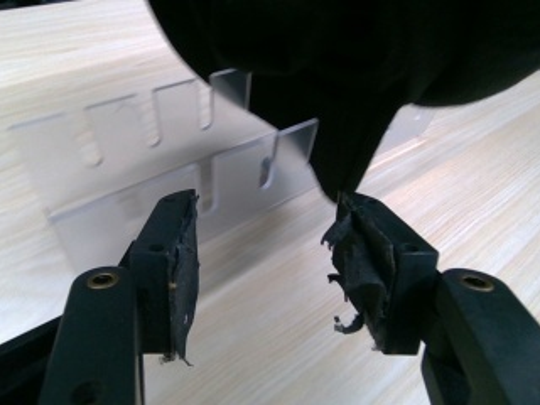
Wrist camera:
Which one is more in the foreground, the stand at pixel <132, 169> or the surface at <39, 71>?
The stand at pixel <132, 169> is the nearer one.
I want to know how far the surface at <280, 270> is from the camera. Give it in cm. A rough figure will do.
It's roughly 22 centimetres from the lens.
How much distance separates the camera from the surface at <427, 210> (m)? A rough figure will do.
0.28 metres from the camera.
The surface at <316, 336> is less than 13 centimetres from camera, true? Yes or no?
no
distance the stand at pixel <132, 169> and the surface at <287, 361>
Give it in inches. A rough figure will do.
Roughly 6 inches in a straight line.
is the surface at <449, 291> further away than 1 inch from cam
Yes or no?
yes
